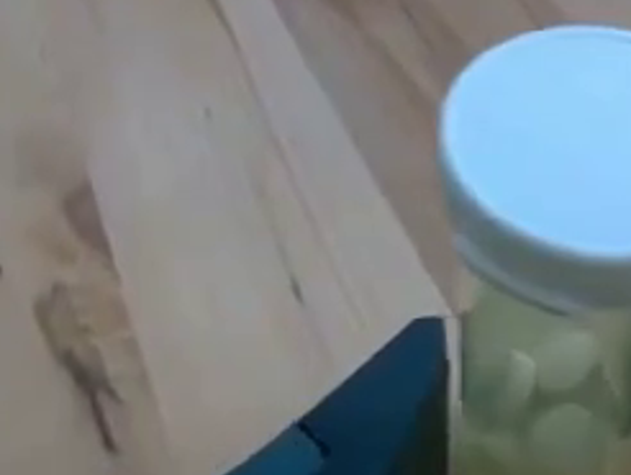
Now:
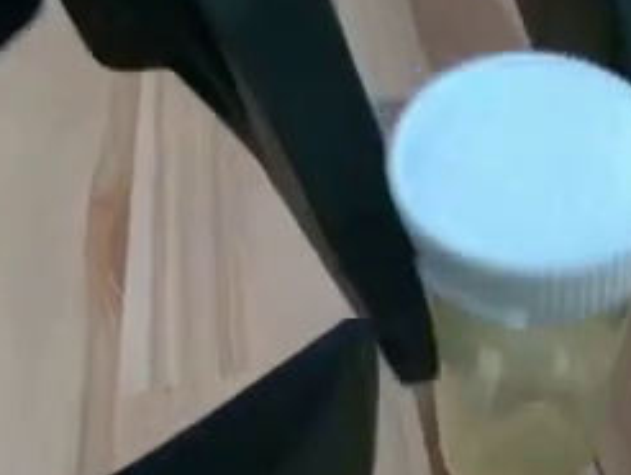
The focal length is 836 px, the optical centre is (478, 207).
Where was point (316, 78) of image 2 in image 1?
moved
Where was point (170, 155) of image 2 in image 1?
out of view
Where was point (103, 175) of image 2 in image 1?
out of view
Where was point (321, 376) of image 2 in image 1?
on the gripper
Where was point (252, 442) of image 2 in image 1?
on the gripper
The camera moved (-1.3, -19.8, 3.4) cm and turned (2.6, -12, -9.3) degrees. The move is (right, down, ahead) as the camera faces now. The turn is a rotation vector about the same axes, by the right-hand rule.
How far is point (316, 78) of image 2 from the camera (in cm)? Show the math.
In image 1: it moved, so can't triangulate
Depth by eye ≈ 9.0 cm
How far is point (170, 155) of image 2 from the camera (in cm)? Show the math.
In image 1: out of view, so can't triangulate
Depth by eye ≈ 31.4 cm
